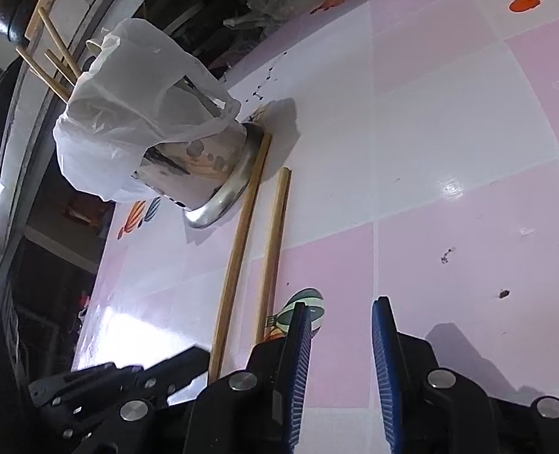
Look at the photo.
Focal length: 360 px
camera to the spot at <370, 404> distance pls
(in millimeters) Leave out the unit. 137
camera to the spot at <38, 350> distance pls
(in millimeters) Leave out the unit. 1306
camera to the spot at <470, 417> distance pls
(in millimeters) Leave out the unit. 58
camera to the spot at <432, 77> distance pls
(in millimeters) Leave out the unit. 201
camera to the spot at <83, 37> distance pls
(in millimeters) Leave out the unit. 386
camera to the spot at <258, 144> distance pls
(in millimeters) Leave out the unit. 318
